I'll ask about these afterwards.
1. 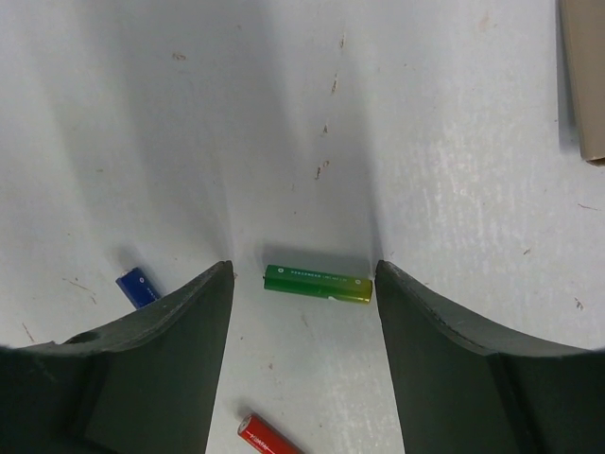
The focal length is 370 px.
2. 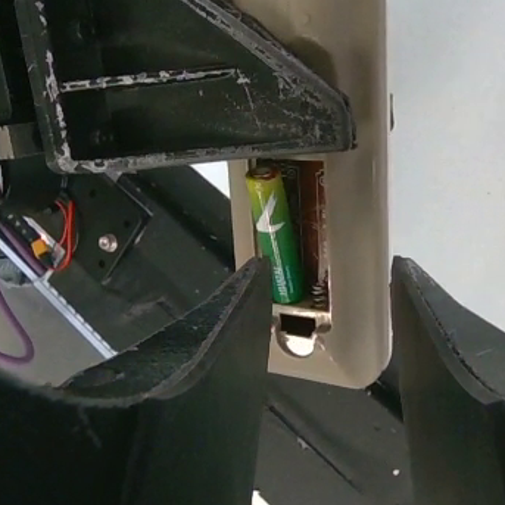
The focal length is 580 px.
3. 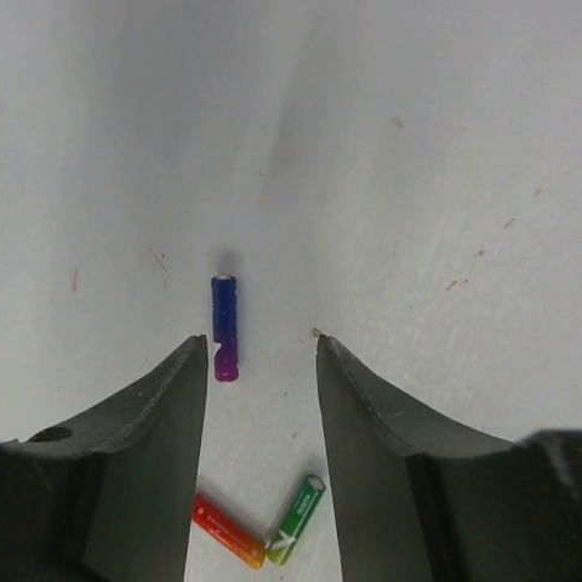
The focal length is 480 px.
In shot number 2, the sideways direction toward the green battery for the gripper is left.
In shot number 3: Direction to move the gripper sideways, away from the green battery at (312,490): left.
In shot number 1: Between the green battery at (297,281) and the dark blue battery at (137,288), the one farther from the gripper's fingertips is the dark blue battery.
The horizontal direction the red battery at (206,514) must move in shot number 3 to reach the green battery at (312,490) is right.
